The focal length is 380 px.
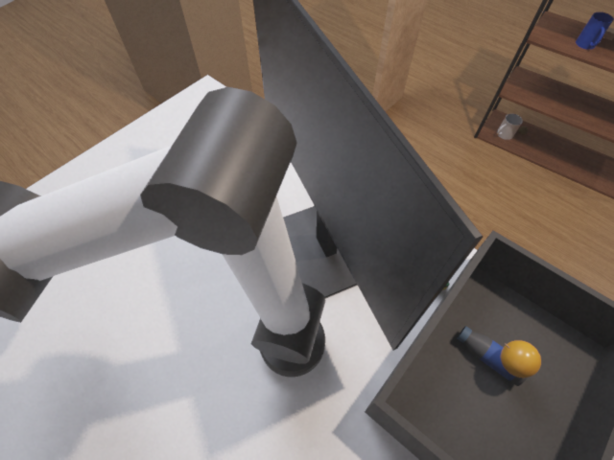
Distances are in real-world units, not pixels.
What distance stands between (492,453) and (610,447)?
169mm

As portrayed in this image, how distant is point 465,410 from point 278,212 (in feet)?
1.813

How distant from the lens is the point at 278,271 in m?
0.423

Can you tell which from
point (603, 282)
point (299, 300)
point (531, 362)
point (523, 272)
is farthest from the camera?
point (603, 282)

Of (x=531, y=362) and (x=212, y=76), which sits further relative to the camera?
(x=212, y=76)

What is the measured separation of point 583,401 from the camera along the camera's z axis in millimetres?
682

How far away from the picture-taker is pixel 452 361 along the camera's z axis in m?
0.725

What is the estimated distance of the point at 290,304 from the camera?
49.9 centimetres

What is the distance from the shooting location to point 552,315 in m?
0.771

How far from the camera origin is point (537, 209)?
1760 millimetres

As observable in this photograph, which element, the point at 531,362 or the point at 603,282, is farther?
the point at 603,282

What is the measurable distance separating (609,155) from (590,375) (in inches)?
66.84

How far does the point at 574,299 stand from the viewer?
0.706 m

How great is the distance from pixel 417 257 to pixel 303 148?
335 millimetres

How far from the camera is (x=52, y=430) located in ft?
2.199

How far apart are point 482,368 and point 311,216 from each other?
46.5 centimetres

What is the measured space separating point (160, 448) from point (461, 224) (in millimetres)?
635

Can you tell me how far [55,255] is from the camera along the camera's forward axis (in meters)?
0.335

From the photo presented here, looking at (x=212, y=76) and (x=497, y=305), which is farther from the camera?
(x=212, y=76)

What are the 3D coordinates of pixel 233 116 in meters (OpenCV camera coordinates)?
(-0.057, -0.088, 0.298)

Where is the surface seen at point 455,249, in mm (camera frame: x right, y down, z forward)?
(128, 17, 330)

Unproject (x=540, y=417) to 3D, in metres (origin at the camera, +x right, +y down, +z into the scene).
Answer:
(0.411, 0.330, 0.675)

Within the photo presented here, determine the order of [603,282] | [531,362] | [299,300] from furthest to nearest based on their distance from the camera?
[603,282]
[531,362]
[299,300]
